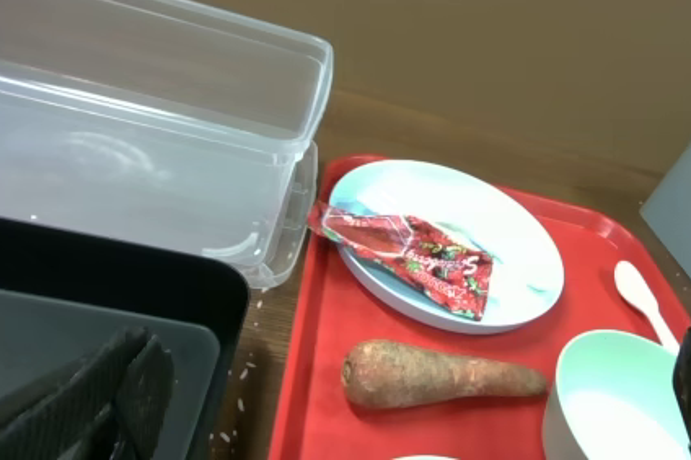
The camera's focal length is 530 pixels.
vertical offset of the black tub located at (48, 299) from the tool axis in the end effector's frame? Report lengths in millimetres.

107 mm down

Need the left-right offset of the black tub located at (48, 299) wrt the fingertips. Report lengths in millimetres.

192 mm to the left

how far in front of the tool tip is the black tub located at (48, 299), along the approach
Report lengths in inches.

5.5 in

